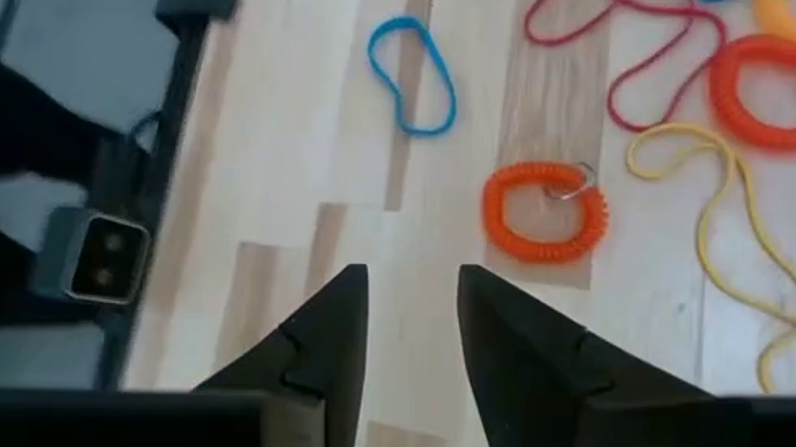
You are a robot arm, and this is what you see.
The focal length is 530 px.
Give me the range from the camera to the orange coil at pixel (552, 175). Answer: 24.0cm.
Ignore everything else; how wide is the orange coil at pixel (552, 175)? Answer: 5.3cm.
